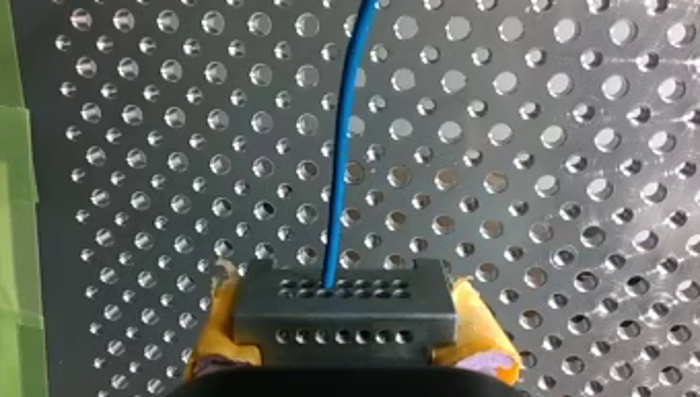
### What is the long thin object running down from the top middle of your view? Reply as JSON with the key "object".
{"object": "blue cable"}

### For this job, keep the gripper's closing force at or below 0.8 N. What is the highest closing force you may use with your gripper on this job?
The highest closing force I may use is 0.8 N.

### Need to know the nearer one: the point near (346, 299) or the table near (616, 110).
point near (346, 299)

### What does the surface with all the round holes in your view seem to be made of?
It seems to be made of shiny metal.

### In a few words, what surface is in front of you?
A shiny perforated metal sheet

